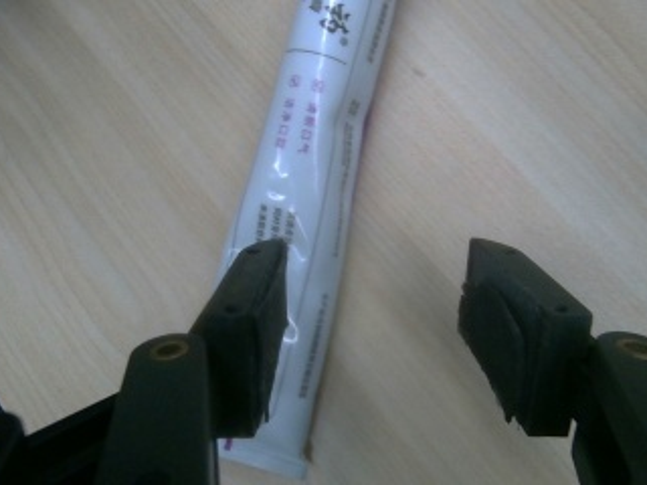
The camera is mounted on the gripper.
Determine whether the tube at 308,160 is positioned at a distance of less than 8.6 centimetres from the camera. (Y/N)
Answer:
N
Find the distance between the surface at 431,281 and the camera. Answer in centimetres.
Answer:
13.7 centimetres
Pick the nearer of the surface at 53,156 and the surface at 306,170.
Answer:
The surface at 306,170
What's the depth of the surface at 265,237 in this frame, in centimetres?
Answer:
12.7 centimetres
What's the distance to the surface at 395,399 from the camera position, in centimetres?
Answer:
13.7 centimetres
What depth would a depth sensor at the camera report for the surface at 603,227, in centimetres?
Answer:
12.9 centimetres
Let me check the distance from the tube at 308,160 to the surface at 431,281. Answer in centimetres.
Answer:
5.5 centimetres
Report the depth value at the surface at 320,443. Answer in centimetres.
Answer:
14.1 centimetres
